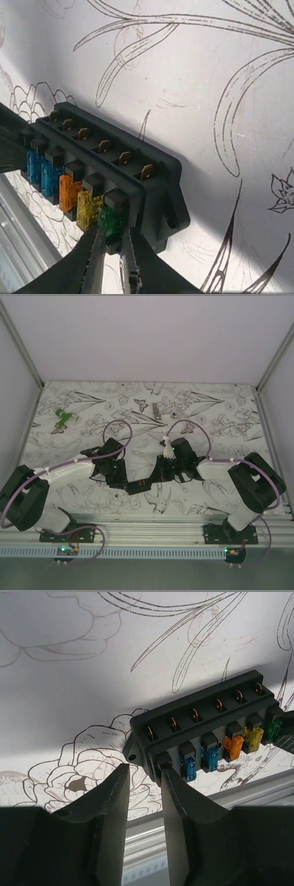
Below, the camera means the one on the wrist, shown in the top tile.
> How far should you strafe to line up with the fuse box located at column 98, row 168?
Left by 0.3 centimeters
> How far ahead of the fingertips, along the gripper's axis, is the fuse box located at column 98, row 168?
Approximately 2.6 centimeters
